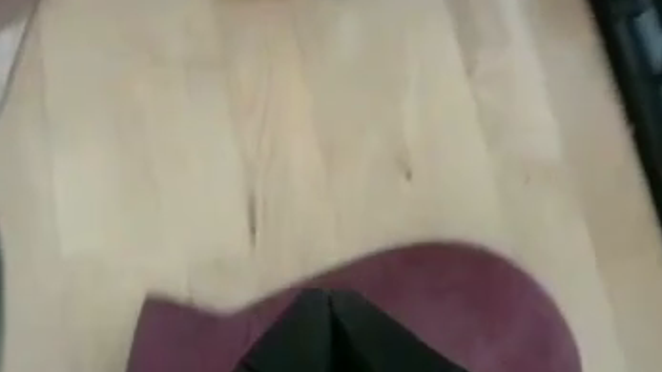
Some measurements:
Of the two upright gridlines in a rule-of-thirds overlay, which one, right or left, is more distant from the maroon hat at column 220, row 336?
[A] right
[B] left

[A] right

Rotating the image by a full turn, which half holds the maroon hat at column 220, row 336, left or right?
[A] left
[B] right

[A] left

